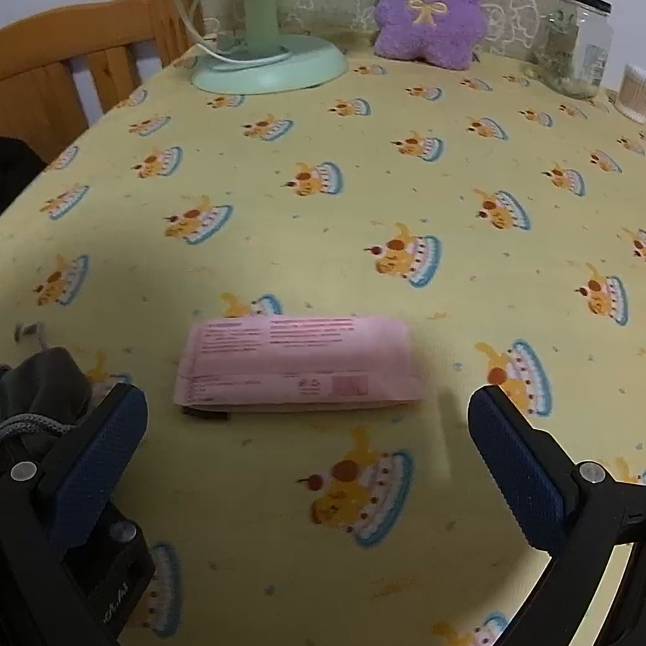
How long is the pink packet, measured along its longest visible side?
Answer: 4 inches
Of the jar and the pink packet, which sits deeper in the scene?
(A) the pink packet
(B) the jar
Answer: (B)
